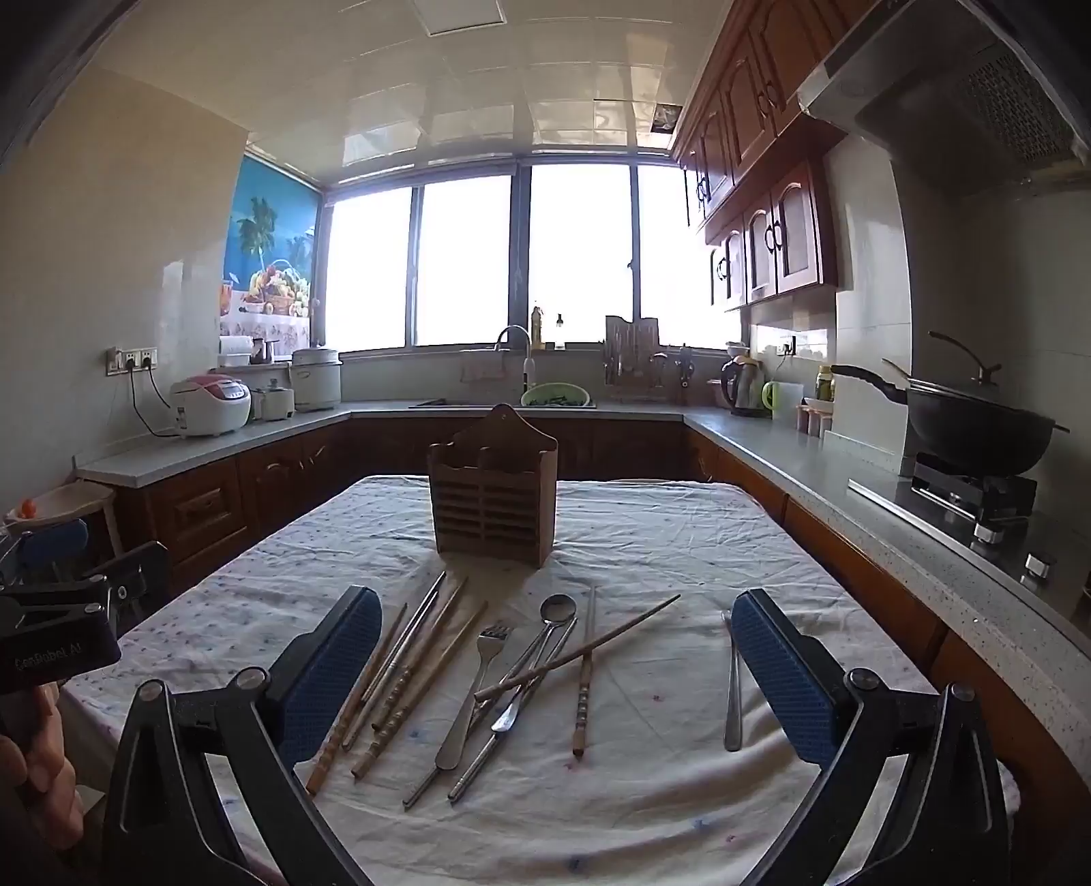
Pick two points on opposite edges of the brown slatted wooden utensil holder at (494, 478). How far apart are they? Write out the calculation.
True size ≈ 19.2 cm
Edge pixels: (488, 555), (494, 407)
Apparent size = √((494 − 488)² + (555 − 407)²) = 148 px
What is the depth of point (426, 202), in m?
2.201
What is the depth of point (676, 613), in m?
0.397
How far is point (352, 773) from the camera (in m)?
0.192
